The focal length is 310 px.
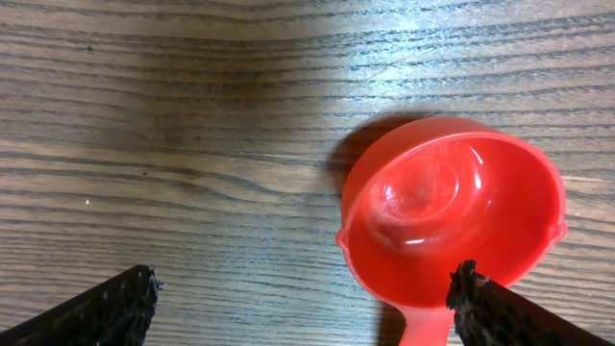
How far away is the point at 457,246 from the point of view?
11.7 centimetres

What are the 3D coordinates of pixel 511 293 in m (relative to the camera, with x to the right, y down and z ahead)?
(0.050, 0.029, 0.076)

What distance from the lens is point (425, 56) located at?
0.345 feet

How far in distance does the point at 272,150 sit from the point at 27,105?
0.089 meters

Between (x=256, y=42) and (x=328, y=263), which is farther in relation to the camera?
(x=328, y=263)

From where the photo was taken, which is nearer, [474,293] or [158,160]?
[474,293]

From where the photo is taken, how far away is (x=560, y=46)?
104 mm

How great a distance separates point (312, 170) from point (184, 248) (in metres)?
0.063

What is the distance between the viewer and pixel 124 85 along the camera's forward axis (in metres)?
0.108

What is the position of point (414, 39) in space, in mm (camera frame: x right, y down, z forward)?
(35, -45, 104)

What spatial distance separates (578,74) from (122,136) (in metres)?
0.163

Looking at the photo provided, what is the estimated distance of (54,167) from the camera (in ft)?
0.386

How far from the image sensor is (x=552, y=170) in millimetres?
82

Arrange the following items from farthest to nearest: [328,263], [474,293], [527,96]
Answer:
1. [328,263]
2. [527,96]
3. [474,293]

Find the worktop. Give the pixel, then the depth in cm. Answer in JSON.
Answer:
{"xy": [193, 115], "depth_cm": 11.1}

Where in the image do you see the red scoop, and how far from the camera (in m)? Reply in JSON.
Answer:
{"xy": [452, 206], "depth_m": 0.117}

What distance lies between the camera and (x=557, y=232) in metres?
0.091

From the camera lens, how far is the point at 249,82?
108 millimetres

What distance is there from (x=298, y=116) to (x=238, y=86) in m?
0.023
